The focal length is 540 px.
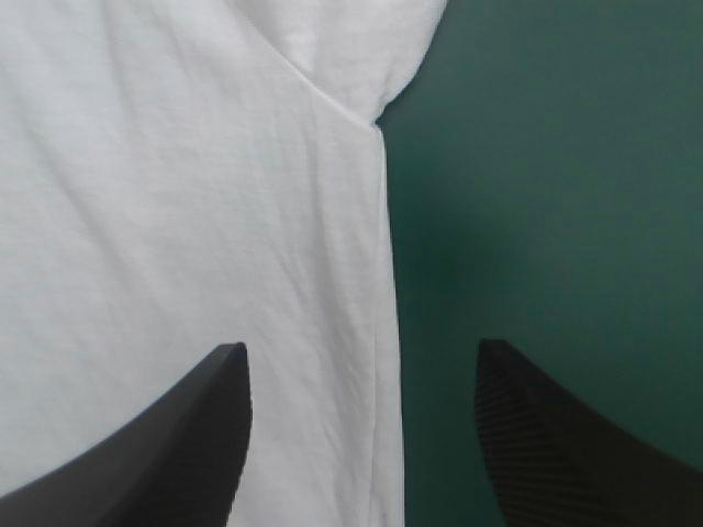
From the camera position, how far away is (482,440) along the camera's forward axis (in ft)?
0.381

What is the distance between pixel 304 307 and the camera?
0.205 m

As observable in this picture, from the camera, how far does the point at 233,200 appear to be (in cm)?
19.7

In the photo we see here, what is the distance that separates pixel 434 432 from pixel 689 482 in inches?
5.93

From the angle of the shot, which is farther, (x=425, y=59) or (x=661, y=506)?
(x=425, y=59)

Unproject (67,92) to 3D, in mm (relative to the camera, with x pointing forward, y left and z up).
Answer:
(204, 105, 54)

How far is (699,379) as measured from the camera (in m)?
0.199

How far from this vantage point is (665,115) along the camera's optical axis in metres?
0.189

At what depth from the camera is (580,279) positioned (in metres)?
0.198

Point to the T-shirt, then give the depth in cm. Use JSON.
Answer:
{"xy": [166, 220], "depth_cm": 20.2}

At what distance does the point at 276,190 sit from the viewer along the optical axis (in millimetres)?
195

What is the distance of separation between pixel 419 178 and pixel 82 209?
12.8cm

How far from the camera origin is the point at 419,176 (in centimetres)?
19.9

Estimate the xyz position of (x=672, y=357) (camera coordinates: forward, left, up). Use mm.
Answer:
(199, -117, -43)

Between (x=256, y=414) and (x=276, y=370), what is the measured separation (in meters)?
0.021

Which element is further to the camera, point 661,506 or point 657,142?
point 657,142

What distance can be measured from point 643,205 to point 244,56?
0.151 metres
